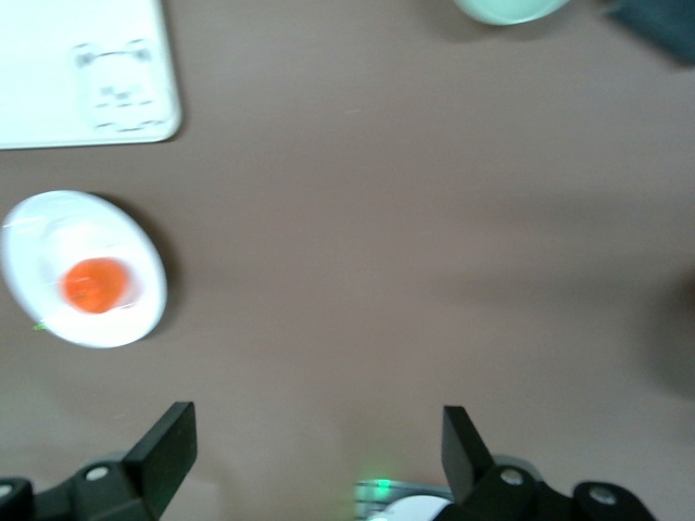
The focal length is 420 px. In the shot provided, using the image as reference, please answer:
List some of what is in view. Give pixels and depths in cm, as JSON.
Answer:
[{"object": "orange", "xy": [96, 286], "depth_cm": 53.9}, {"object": "plate", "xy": [43, 233], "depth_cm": 56.6}]

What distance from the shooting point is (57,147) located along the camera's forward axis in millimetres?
536

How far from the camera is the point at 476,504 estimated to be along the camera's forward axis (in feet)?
0.306

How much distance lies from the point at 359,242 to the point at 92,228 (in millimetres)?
365

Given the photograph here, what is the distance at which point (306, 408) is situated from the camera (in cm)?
63.2

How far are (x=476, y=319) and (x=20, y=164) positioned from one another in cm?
63.7

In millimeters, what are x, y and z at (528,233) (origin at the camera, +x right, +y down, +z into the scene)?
(212, -34, 499)

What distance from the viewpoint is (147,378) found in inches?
25.75

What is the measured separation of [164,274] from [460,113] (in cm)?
44.0

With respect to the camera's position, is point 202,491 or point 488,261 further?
point 202,491

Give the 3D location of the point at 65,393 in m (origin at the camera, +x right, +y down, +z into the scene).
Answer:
(-0.473, 0.218, 0.691)

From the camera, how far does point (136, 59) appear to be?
481 millimetres

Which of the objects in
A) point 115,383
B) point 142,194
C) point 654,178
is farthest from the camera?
point 115,383

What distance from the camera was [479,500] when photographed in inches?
3.74

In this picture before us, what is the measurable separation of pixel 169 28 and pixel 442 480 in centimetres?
71.5

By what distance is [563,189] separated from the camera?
1.561ft

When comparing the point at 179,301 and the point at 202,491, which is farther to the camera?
the point at 202,491

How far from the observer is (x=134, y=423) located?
0.691 meters
